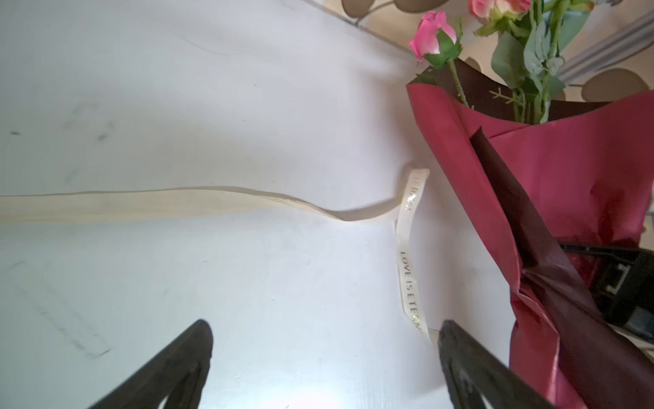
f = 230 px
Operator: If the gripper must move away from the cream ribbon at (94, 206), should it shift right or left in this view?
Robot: right
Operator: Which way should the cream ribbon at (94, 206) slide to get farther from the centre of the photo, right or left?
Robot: left
